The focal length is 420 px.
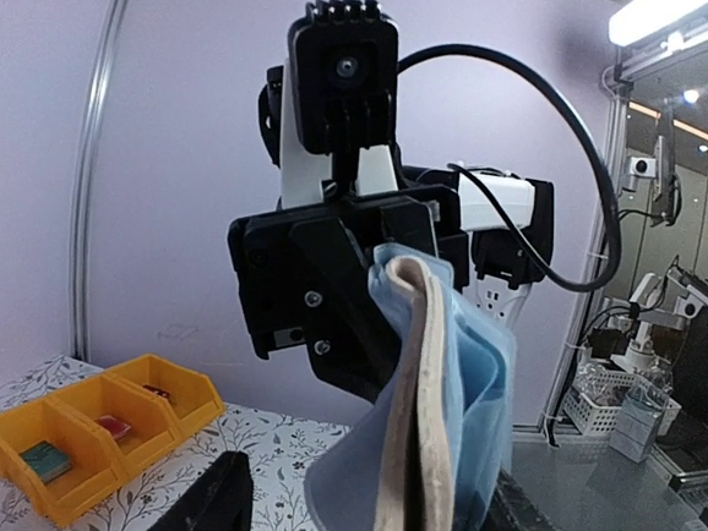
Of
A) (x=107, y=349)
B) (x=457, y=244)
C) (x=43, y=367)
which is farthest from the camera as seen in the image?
(x=107, y=349)

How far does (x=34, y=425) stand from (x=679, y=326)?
1120mm

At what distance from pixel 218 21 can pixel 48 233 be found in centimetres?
52.8

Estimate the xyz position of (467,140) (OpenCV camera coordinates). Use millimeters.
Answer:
(201, -222, 700)

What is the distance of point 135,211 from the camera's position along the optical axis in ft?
2.450

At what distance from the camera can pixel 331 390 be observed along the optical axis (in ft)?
2.548

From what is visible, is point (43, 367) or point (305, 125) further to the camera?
point (43, 367)

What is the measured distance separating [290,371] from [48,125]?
666 mm

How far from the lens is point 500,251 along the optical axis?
483 millimetres

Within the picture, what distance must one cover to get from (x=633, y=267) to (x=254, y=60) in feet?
2.718

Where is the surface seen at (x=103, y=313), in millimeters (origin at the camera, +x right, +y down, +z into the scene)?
(-541, 106, 789)

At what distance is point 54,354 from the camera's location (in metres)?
0.718

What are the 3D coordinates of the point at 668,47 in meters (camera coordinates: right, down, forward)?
(0.467, -0.323, 0.438)

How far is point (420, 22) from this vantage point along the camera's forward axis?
0.665 meters

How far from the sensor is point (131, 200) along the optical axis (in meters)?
0.744

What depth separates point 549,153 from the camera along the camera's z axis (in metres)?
0.695

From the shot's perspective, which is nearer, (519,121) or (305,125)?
(305,125)

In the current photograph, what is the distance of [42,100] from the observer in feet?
1.863

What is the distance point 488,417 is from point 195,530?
58 millimetres

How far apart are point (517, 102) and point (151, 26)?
0.735 m

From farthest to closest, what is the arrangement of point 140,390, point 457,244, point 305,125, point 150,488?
point 140,390 > point 150,488 > point 457,244 > point 305,125

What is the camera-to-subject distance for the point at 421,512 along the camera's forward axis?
0.188 ft

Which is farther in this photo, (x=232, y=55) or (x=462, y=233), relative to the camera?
(x=232, y=55)
